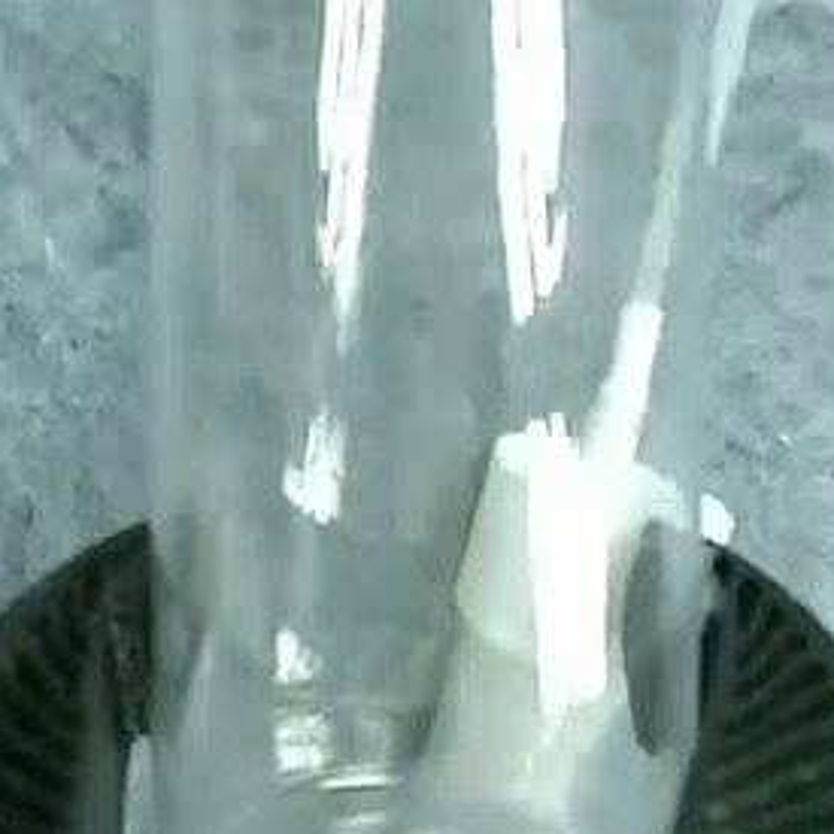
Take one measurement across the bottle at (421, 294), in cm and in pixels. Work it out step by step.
Actual size ≈ 5.3 cm
Endpoints: (155, 267), (704, 324)
Size in pixels = √((704 − 155)² + (324 − 267)²) = 552 px
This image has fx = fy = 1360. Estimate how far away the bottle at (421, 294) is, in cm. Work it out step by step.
Depth = focal length × actual size ÷ size in pixels = 1360 × 5.3 ÷ 552 = 13.1 cm
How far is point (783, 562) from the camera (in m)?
0.143
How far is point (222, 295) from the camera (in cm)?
12.9
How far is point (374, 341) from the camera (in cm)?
12.8
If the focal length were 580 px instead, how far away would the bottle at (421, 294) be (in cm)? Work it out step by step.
Depth = focal length × actual size ÷ size in pixels = 580 × 5.3 ÷ 552 = 5.6 cm
